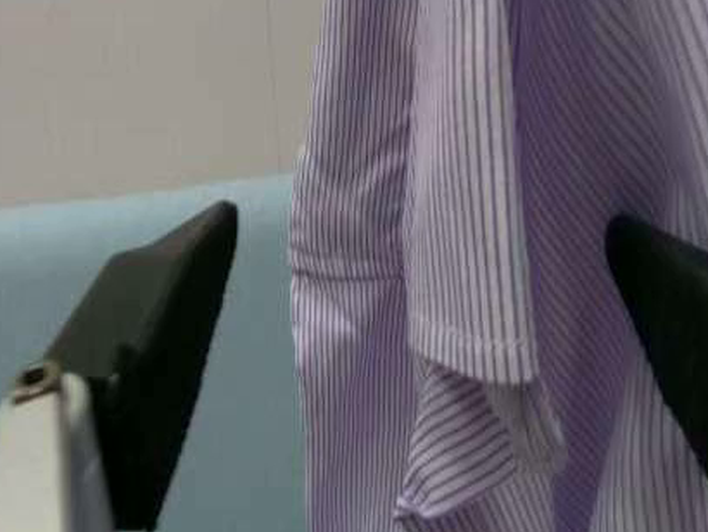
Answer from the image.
Q: How far apart are the point at (249,455) and the point at (164,7) in real space, point to point in cm? A rough figure will do. Return JSON.
A: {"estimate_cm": 34}
Q: Depth to the point at (249,455), please. [cm] A rough figure will do. Return JSON.
A: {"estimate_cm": 53}
Q: Distance of the point at (187,75) from camera < 40 centimetres? Return JSON.
A: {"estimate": false}
Q: What distance is there between the point at (175,145) and the point at (249,113) in cm? A rough figure will do. Return JSON.
A: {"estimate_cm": 8}
Q: depth from camera for the point at (164,7)
[cm] A rough figure will do. Return JSON.
A: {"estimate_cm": 56}
Q: depth of the point at (130,135)
[cm] A rough figure will do. Return JSON.
A: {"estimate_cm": 56}
